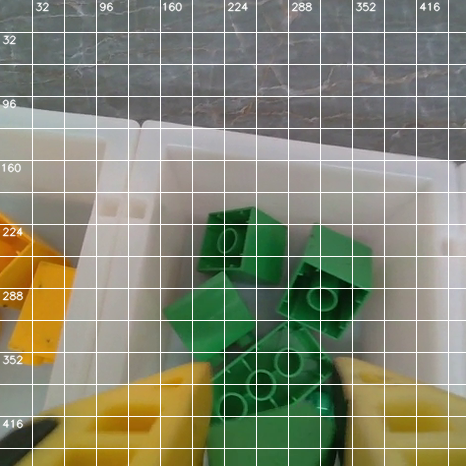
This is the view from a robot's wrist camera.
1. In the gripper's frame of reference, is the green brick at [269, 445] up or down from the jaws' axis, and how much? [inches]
0.4 down
